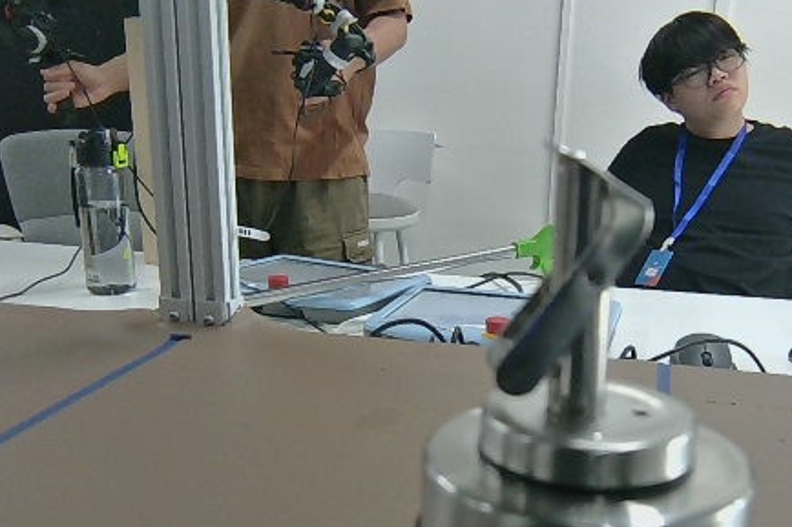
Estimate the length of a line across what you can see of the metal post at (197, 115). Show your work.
Physical size ≈ 6.6 cm
Opposite edges: (148, 118), (230, 114)
Apparent size = √((230 - 148)² + (118 - 114)²) = 82 px
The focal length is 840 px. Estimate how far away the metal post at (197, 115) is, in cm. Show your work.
Distance = focal length × physical size / apparent size = 840 × 6.6 / 82 = 67.6 cm
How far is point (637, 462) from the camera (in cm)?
11.6
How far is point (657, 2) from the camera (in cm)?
235.6
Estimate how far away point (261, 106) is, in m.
1.707
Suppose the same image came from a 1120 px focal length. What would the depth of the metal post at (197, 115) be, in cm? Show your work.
Distance = focal length × physical size / apparent size = 1120 × 6.6 / 82 = 90.1 cm
